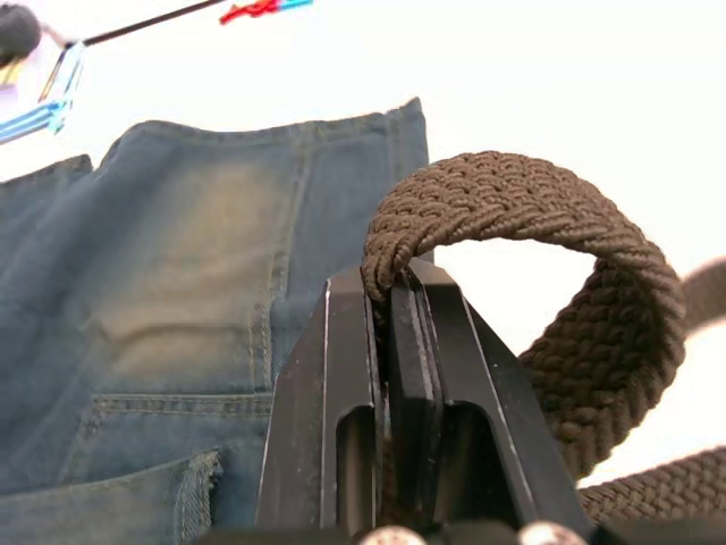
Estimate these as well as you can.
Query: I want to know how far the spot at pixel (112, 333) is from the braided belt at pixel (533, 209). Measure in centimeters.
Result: 25.1 centimeters
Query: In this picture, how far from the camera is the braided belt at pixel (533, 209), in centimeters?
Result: 7.1 centimeters
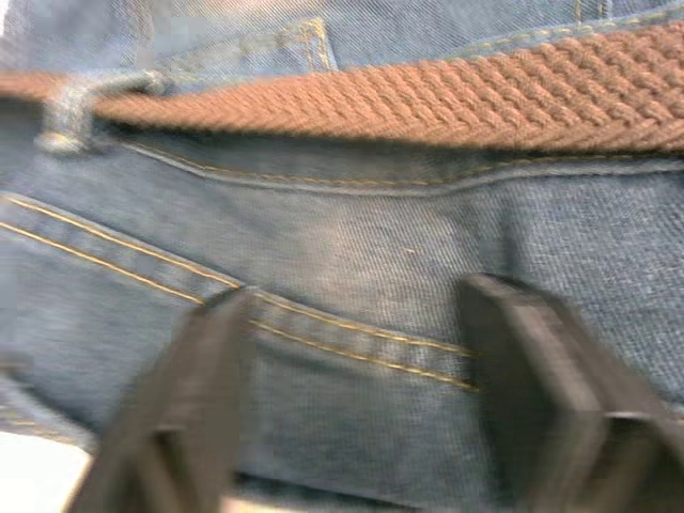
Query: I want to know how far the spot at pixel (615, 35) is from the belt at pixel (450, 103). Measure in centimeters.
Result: 3.8 centimeters
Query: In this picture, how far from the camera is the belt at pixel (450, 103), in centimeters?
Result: 10.2 centimeters
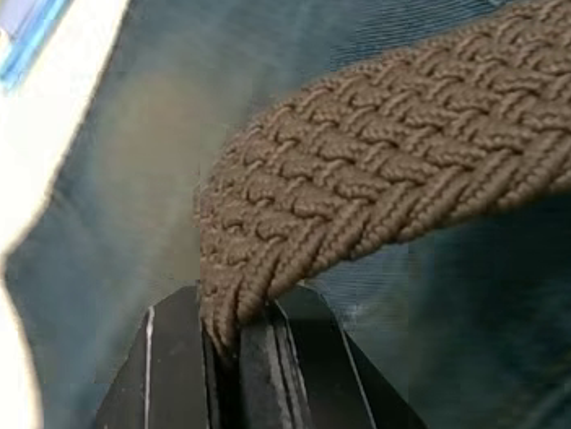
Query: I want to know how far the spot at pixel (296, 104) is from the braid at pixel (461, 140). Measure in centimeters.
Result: 2.1 centimeters
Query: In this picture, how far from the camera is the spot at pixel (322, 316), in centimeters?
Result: 7.5 centimeters
